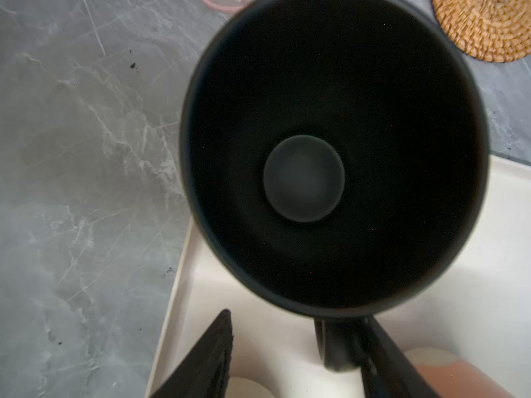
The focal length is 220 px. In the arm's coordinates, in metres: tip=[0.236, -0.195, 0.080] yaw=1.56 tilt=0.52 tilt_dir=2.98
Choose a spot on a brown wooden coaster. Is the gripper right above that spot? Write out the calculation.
Brown wooden coaster: at (498, 31)
Where the gripper would land: (284, 274)
Offset right in the image ≈ 0.167 m
Offset up in the image ≈ 0.175 m
Image right, in the arm's axes = (cos(yaw), sin(yaw)) = (cos(1.56), sin(1.56)) = (0.011, 1.000)
Image up, in the arm's axes = (-sin(yaw), cos(yaw)) = (-1.000, 0.011)
Move = offset right × image right + offset up × image up = 0.167 × (0.011, 1.000) + 0.175 × (-1.000, 0.011) = (-0.173, 0.169) m
New position = tip + move = (0.236, -0.195) + (-0.173, 0.169) = (0.063, -0.026) m
Length of the move = √((-0.173)² + 0.169²) = 0.242 m
Lined up (within 0.02 m)? 0.242 ≥ 0.02, so no
